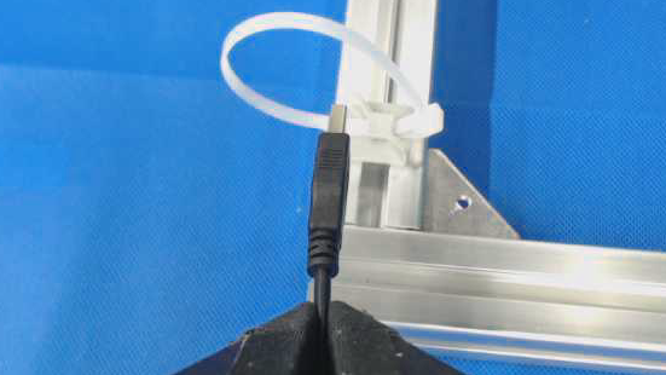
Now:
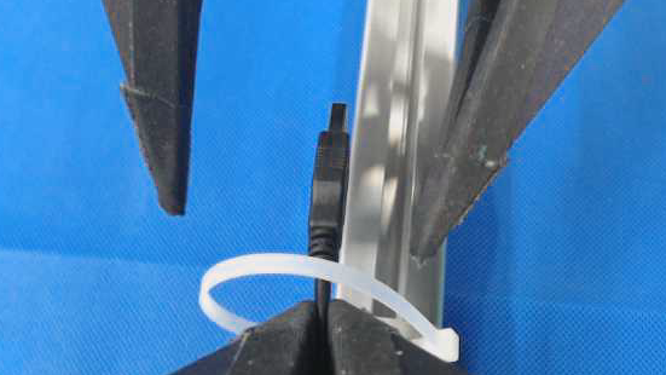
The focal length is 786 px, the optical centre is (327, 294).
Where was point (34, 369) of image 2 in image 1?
[74, 166]
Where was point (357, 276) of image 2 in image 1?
[359, 40]
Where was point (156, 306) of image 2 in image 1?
[179, 113]
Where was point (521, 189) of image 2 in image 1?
[505, 10]
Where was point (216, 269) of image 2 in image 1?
[236, 29]
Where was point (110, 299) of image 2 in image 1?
[138, 107]
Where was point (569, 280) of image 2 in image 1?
[546, 88]
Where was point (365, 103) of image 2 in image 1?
out of view
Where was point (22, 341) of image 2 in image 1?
[62, 143]
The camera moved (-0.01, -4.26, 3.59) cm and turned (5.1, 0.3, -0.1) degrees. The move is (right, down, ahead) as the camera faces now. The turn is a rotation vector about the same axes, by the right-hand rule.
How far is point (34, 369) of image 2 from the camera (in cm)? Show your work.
Match in image 1: (74, 166)
Lens distortion: small
Corrected for the turn = (74, 166) rotated by (-5.1, -0.3, 0.1) degrees = (72, 236)
Shift in y = 236 - 369 = -133 px
Pixels from centre = 236 - 294 = -58 px
Depth = (focal length × move down - pixels from centre × move ahead) / shift = (786 × (-4.26) - (-58) × 3.59) / (-133) = (-3348.36 - (-208.22)) / (-133) = -3140.14 / (-133) = 23.6 cm
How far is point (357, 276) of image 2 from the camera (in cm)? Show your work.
Match in image 1: (359, 40)
Lens distortion: small
Corrected for the turn = (359, 40) rotated by (-5.1, -0.3, 0.1) degrees = (355, 115)
Shift in y = 115 - 276 = -161 px
Pixels from centre = 115 - 294 = -179 px
Depth = (focal length × move down - pixels from centre × move ahead) / shift = (786 × (-4.26) - (-179) × 3.59) / (-161) = (-3348.36 - (-642.61)) / (-161) = -2705.75 / (-161) = 16.8 cm
